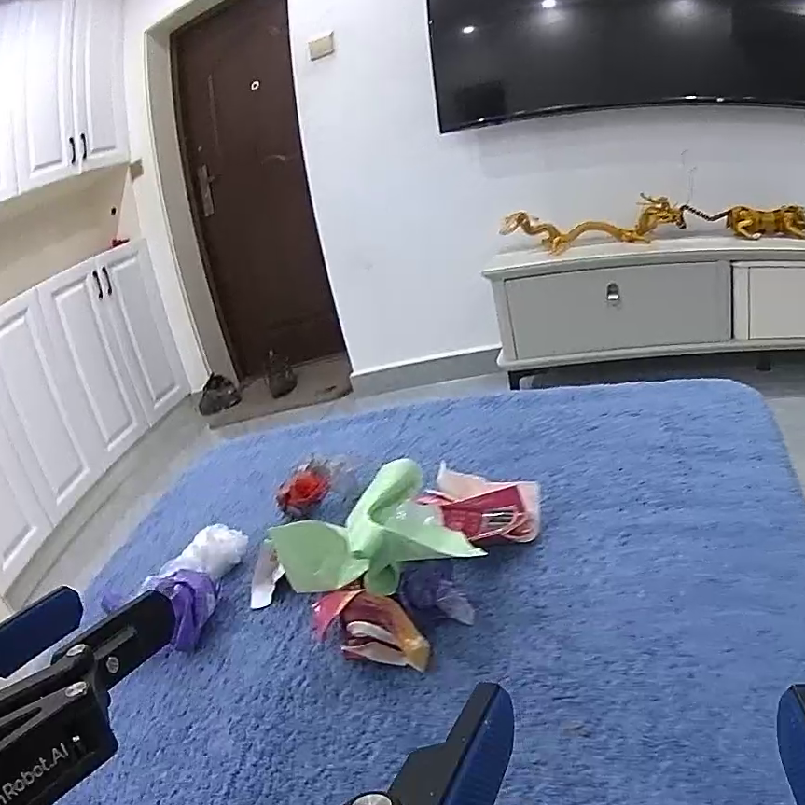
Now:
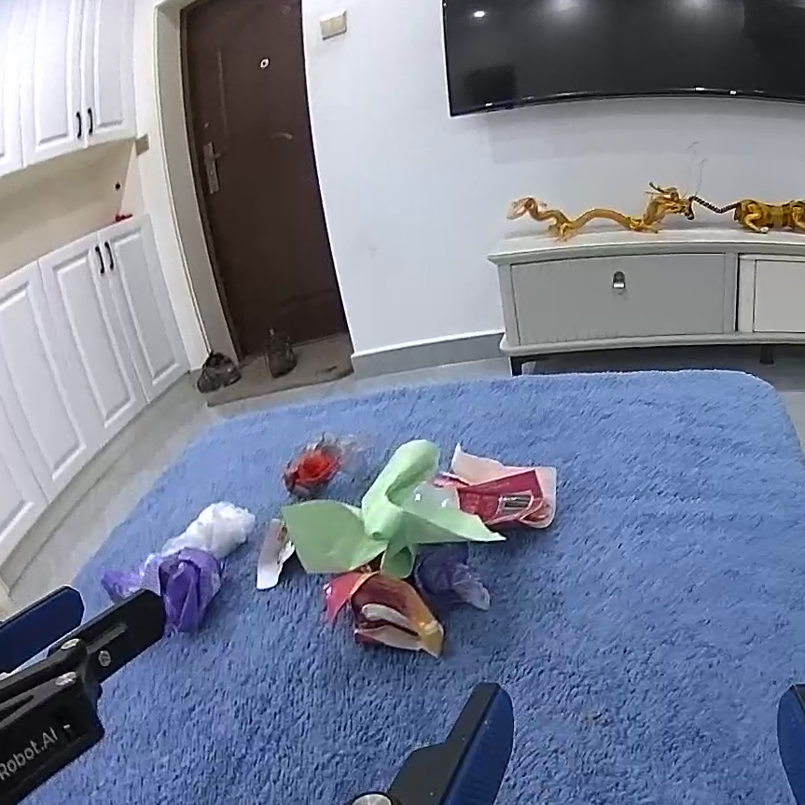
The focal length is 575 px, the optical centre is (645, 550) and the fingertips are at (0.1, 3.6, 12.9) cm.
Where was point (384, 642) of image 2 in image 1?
[370, 658]
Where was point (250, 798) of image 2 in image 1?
out of view
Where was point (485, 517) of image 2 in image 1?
[469, 533]
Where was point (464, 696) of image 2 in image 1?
[454, 705]
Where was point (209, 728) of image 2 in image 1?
[205, 744]
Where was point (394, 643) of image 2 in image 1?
[380, 659]
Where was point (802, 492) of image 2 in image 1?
[788, 498]
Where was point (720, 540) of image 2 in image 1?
[703, 548]
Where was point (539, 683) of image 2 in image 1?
[522, 695]
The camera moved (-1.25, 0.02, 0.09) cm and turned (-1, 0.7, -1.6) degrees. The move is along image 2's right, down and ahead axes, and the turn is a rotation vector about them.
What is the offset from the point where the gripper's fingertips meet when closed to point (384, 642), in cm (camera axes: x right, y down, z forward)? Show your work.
In image 1: (370, 658)
Lens distortion: too large to triangulate
Estimated depth ≈ 24.0 cm
Right of the camera ≈ -11.9 cm
Down from the camera ≈ 4.2 cm
Offset = (right, down, depth) - fingertips = (-11.9, 4.2, 24.0) - (0.1, 3.6, 12.9) = (-12.0, 0.6, 11.1) cm
Is that point where the fingertips would close? no
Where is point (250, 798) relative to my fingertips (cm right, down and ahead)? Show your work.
In image 1: out of view, so can't triangulate
Estimated depth ≈ 18.7 cm
Right of the camera ≈ -17.0 cm
Down from the camera ≈ 10.7 cm
Offset = (right, down, depth) - fingertips = (-17.0, 10.7, 18.7) - (0.1, 3.6, 12.9) = (-17.1, 7.1, 5.8) cm
Is that point where the fingertips would close? no
